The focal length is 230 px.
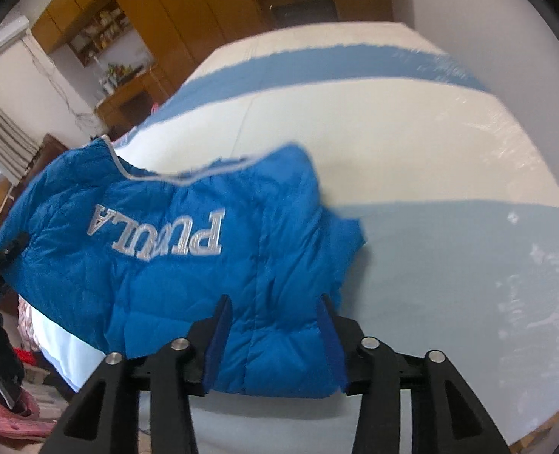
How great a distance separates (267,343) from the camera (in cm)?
19.1

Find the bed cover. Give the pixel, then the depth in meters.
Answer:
(444, 255), 0.209 meters

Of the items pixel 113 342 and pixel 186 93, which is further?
pixel 186 93

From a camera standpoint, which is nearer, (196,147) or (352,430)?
(352,430)

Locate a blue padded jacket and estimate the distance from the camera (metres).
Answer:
(184, 255), 0.244 metres

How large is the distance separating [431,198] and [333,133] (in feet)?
0.603

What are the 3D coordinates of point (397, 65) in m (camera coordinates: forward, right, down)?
(0.437, 0.309, -0.423)

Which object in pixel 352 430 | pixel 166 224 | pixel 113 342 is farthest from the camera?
pixel 166 224

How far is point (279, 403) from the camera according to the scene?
0.179 m

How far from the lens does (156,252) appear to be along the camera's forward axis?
256 millimetres

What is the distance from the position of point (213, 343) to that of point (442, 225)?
0.268 m

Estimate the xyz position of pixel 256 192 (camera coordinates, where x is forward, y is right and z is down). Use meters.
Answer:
(0.265, -0.026, -0.040)

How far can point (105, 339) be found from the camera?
201 millimetres

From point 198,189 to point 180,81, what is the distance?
92.11 inches

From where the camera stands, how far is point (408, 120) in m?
0.324

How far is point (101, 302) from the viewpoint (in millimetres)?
216

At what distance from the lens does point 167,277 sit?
0.234 metres

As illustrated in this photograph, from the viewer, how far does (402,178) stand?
27.2cm
